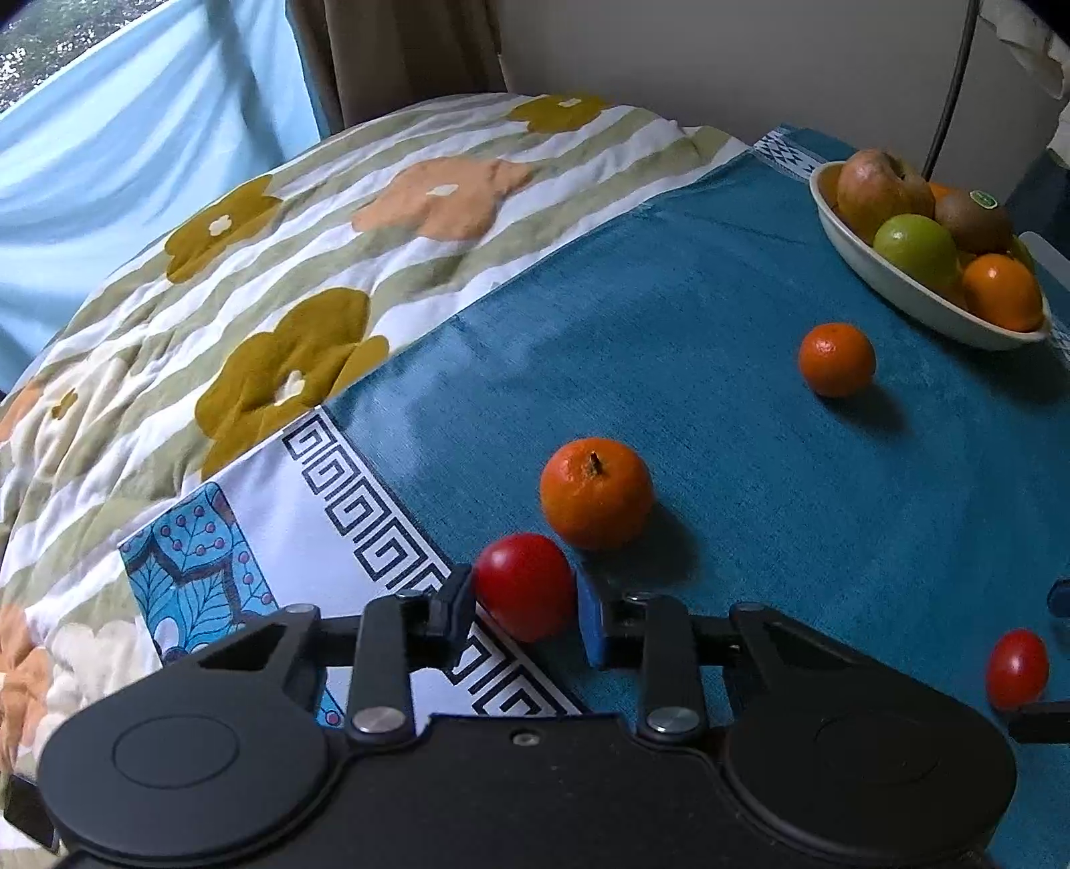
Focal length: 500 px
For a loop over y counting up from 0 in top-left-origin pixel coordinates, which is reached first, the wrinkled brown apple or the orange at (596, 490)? the wrinkled brown apple
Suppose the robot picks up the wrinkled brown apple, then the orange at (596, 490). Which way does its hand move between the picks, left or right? left
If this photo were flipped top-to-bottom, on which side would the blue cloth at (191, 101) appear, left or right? left
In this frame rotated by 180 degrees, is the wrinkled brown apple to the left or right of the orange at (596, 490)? left
